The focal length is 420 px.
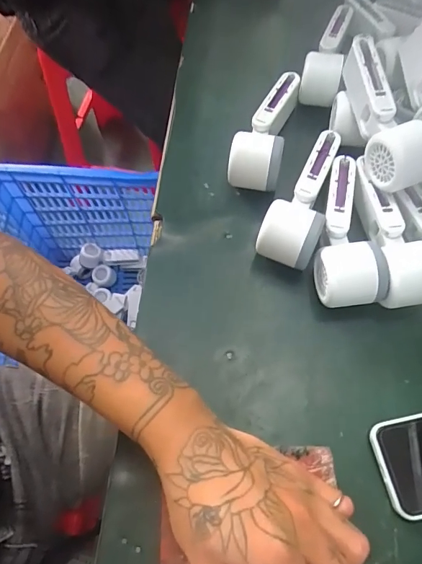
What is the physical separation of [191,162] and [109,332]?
0.265 meters

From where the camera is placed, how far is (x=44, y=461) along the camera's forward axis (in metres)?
0.506

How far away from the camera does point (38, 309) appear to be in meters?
0.308

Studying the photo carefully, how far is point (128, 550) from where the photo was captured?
12.91 inches

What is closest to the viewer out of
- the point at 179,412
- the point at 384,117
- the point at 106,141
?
the point at 179,412

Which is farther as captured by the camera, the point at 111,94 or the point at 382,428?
the point at 111,94

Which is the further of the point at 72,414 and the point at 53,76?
the point at 53,76

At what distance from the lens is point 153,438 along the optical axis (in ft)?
0.911

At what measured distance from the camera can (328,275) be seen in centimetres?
38.5

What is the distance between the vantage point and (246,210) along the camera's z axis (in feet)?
1.515

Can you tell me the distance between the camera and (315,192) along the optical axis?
41.9 cm

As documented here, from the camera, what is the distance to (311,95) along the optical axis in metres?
0.515

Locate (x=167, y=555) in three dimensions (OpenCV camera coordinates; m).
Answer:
(-0.030, 0.191, 0.292)

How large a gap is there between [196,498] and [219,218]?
0.290m

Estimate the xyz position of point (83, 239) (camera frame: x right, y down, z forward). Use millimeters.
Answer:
(-355, -118, 1169)

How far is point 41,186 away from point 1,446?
2.124 ft

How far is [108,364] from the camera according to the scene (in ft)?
0.977

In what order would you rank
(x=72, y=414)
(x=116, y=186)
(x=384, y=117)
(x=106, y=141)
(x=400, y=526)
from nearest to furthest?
(x=400, y=526), (x=384, y=117), (x=72, y=414), (x=116, y=186), (x=106, y=141)

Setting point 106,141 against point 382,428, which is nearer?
point 382,428

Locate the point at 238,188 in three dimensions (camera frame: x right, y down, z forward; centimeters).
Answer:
(3.0, -10.4, 46.4)

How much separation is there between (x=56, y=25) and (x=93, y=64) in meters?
0.090

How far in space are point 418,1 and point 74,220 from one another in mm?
852
